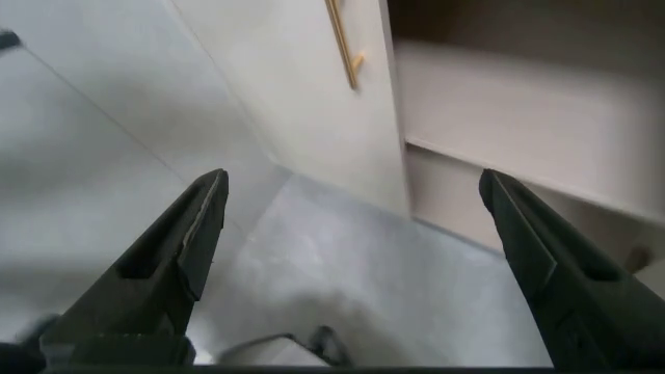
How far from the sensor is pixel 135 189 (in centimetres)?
65.2

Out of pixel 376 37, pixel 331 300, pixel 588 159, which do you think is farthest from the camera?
pixel 331 300

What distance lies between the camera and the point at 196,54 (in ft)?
2.043

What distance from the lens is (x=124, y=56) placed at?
54.0cm

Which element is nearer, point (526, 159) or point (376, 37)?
point (376, 37)

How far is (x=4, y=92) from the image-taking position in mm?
449

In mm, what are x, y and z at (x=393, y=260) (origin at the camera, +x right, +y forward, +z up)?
(165, 921, -202)

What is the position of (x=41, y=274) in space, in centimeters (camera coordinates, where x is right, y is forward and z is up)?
(-51.1, 58.4, -15.6)

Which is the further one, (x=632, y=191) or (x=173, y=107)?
(x=173, y=107)

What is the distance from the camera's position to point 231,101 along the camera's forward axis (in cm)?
72.3

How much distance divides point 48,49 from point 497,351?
0.972 m

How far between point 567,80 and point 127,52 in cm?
73.3

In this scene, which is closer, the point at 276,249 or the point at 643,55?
the point at 643,55

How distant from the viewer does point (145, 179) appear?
65.8 cm

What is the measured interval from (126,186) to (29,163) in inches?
5.95

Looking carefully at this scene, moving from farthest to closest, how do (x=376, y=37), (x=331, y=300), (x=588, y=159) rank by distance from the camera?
(x=331, y=300)
(x=588, y=159)
(x=376, y=37)

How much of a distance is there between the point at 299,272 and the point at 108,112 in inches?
25.56

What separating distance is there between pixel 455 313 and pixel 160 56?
821mm

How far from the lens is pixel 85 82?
20.23 inches

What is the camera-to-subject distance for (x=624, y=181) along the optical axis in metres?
0.460

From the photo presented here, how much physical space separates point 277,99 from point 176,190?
0.320 meters

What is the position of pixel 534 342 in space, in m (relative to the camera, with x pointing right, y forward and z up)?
(0.429, 0.713, -0.333)

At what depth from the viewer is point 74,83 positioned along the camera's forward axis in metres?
0.503
